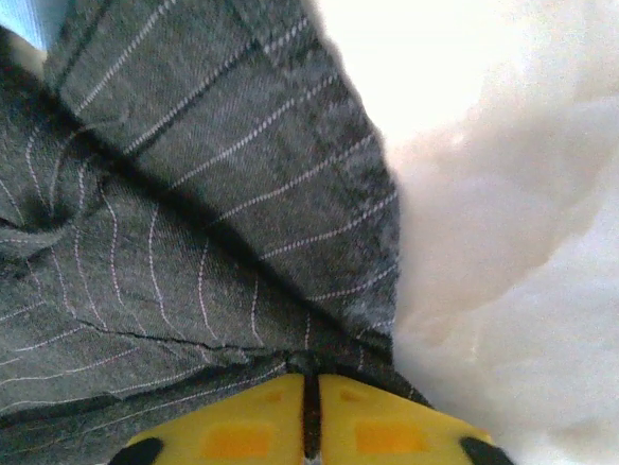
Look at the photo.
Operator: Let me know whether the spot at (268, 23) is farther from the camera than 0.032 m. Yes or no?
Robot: Yes.
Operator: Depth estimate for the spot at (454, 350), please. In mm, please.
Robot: 88 mm.
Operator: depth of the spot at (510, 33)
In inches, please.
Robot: 2.3 in.
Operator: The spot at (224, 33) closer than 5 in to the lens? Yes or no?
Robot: Yes.
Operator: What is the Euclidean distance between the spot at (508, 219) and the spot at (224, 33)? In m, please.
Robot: 0.059 m.
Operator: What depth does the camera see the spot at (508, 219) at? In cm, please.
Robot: 7.1 cm.
